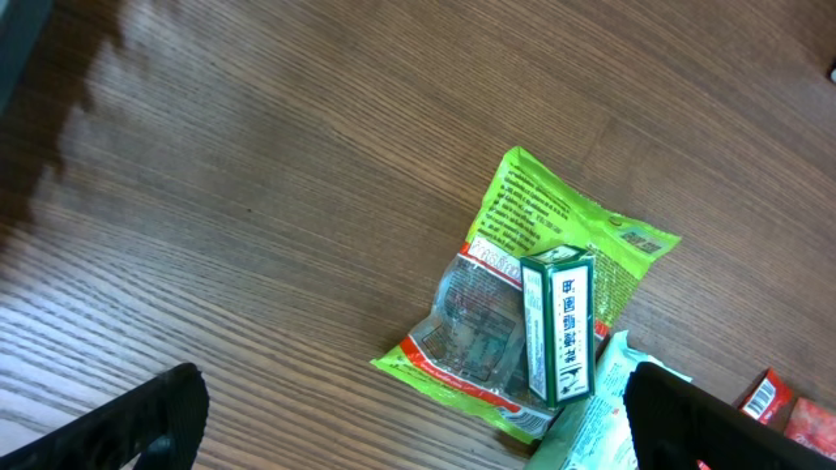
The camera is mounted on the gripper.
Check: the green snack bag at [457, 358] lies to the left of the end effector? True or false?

False

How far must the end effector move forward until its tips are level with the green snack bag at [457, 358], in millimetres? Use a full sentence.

The fingertips would draw even with the green snack bag at [457, 358] after a forward move of 124 mm.

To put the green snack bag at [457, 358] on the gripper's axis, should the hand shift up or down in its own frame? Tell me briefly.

Move down.

